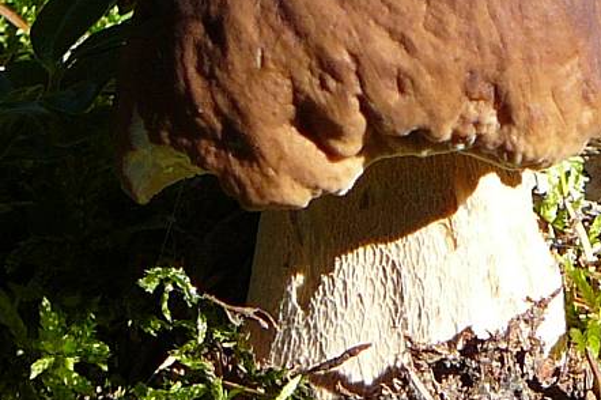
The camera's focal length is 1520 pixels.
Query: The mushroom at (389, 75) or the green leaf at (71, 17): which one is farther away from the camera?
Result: the green leaf
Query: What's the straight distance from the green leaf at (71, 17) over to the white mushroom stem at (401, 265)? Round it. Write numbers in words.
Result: ten centimetres
